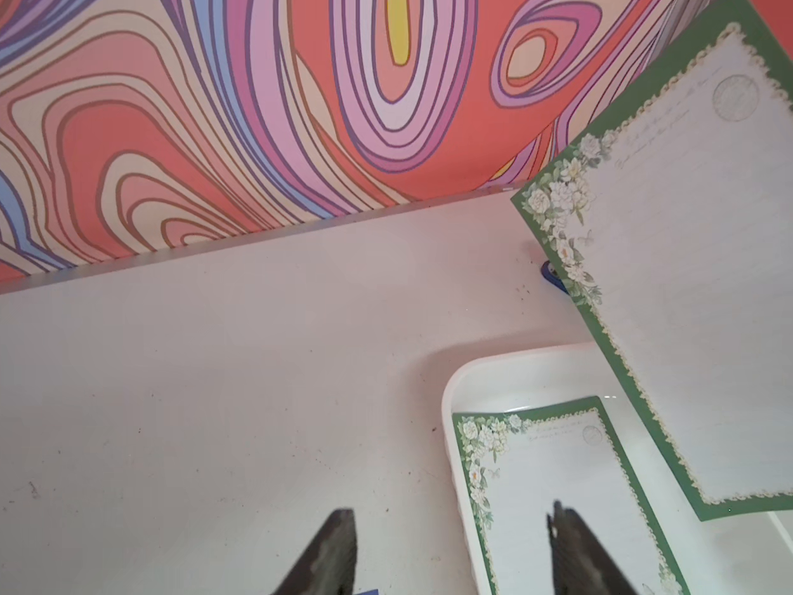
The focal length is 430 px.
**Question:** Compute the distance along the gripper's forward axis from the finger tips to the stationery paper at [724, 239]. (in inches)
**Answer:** 5.9

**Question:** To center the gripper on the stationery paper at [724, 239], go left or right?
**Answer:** right

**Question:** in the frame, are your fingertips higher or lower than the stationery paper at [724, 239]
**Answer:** lower

